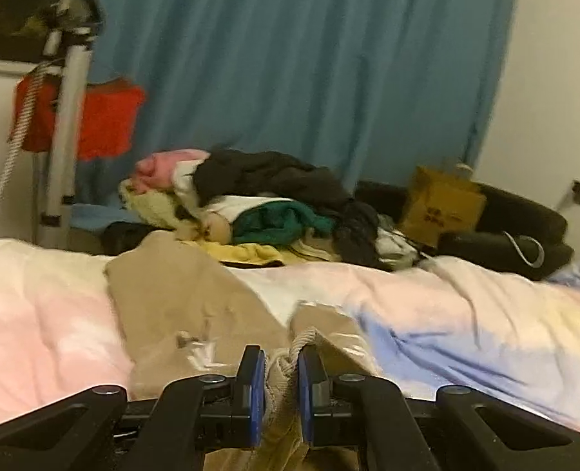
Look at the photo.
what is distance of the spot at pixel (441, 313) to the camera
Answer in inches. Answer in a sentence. The spot at pixel (441, 313) sits 26.9 inches from the camera.
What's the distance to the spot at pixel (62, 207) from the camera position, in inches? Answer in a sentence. Looking through the camera, the spot at pixel (62, 207) is about 41.4 inches away.
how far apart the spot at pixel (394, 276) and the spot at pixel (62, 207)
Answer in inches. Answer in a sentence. The spot at pixel (62, 207) lies at a distance from the spot at pixel (394, 276) of about 30.5 inches.
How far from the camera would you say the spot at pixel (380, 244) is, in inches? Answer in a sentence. From the viewpoint of this photo, the spot at pixel (380, 244) is 57.1 inches away.
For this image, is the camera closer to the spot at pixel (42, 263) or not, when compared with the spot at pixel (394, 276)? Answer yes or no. Yes
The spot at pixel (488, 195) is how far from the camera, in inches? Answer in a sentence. The spot at pixel (488, 195) sits 69.7 inches from the camera.
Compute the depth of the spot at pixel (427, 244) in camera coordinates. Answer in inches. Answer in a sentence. The distance from the camera to the spot at pixel (427, 244) is 69.0 inches.
